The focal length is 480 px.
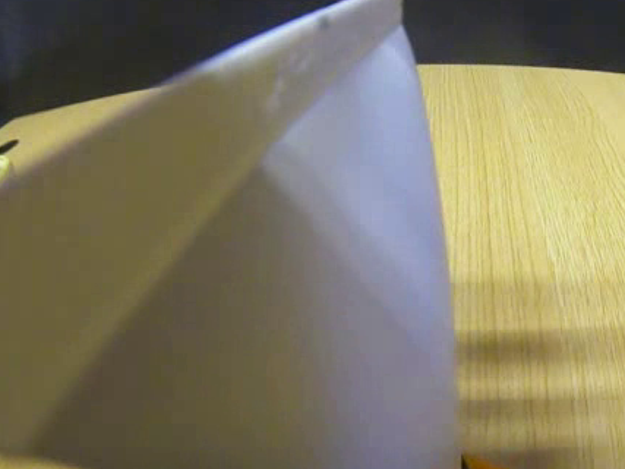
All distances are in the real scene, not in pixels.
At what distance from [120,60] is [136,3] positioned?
0.100 meters

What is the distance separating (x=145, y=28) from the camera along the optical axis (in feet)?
1.706

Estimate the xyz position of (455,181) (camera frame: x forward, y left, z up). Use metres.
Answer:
(0.329, -0.103, 0.045)

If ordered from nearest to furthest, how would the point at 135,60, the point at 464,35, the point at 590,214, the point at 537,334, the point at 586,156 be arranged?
1. the point at 537,334
2. the point at 590,214
3. the point at 586,156
4. the point at 464,35
5. the point at 135,60

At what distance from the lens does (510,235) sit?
0.271 metres

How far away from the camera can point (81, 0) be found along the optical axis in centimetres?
47.7

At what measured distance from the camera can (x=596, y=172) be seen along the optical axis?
30.7cm

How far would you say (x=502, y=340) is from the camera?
21.3 cm

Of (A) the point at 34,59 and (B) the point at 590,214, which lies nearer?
(B) the point at 590,214

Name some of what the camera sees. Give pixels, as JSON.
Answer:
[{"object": "tube", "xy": [208, 307]}]

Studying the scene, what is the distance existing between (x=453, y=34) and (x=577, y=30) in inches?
5.65

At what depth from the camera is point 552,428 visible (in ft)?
0.556

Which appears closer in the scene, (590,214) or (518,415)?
(518,415)

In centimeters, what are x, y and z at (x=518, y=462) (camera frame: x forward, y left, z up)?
(16.1, -8.3, -10.8)

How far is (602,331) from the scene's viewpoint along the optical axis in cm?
20.0

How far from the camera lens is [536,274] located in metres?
0.241

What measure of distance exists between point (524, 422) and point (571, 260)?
0.120 m

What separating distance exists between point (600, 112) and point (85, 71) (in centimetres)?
64.2
